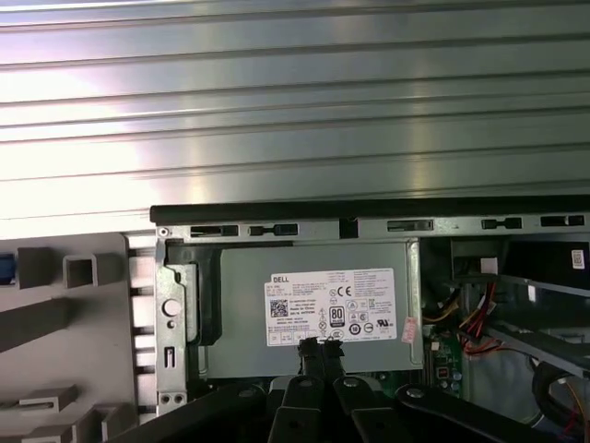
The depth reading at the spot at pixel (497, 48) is 15.2 inches.
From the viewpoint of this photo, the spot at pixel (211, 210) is 8.1 inches away.
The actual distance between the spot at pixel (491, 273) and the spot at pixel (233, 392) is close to 7.2 inches.
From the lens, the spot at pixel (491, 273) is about 8.8 inches away.
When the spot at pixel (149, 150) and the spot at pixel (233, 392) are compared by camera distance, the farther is the spot at pixel (149, 150).
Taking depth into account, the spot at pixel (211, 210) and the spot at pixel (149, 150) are 8.2 inches apart.
